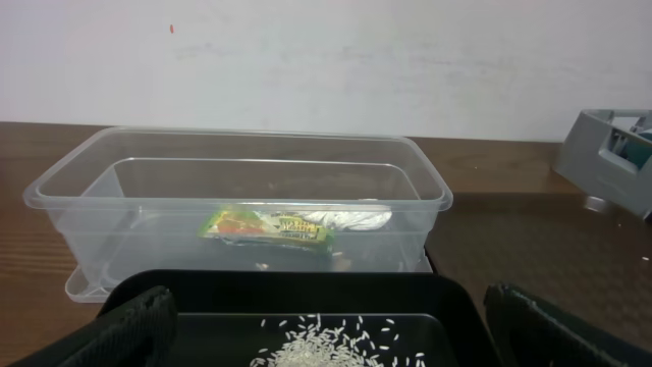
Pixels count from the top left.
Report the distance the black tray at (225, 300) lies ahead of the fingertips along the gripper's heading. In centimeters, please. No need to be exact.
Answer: 13 centimeters.
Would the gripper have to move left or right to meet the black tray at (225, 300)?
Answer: Left.
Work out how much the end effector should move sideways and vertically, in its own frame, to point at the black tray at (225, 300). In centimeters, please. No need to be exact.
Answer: Left 8 centimeters and down 13 centimeters.
